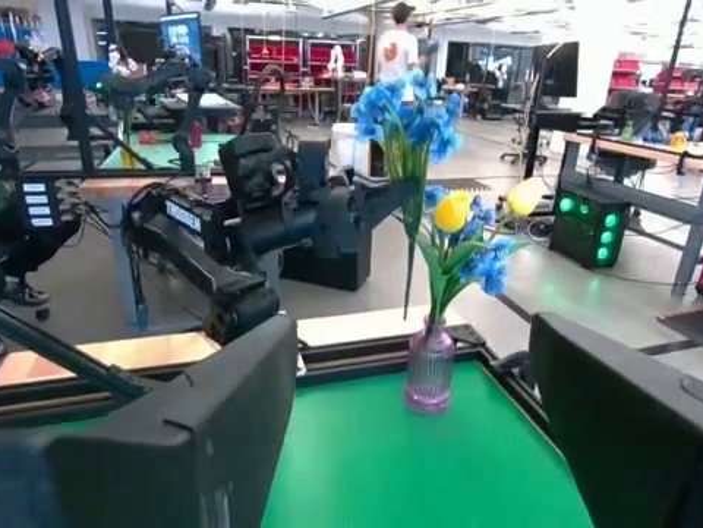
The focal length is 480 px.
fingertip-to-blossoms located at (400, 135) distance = 40.9 centimetres
